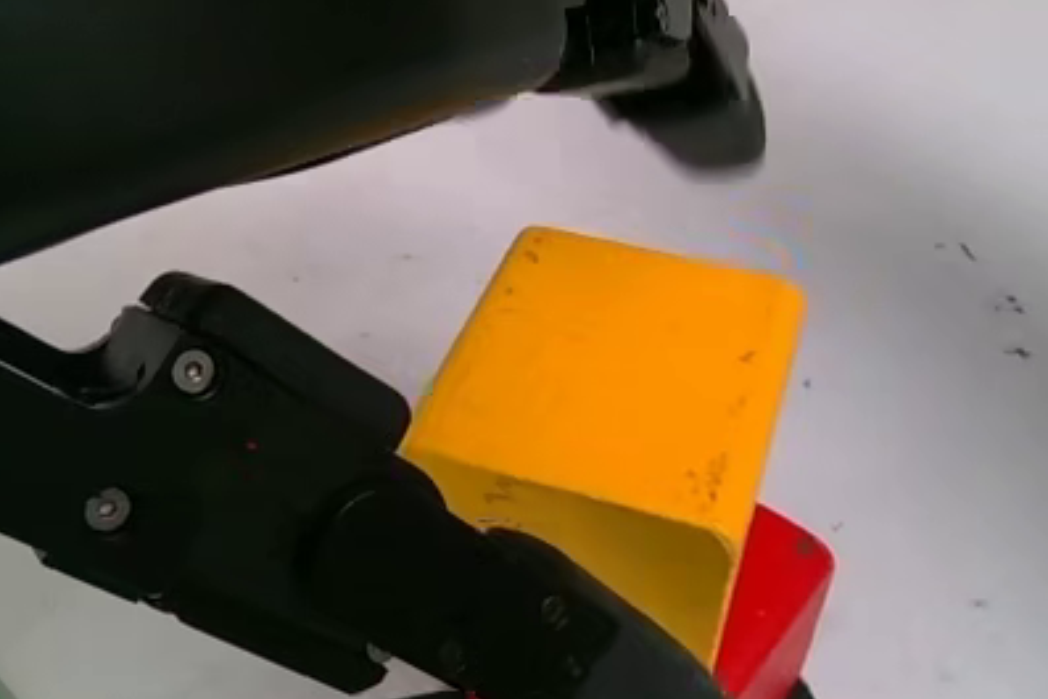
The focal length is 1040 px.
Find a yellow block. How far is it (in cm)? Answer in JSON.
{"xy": [600, 410], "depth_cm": 13.4}
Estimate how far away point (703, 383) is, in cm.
13.5
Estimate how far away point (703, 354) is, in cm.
13.9
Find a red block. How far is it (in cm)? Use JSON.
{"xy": [782, 581], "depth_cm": 16.8}
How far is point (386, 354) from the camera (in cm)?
25.6
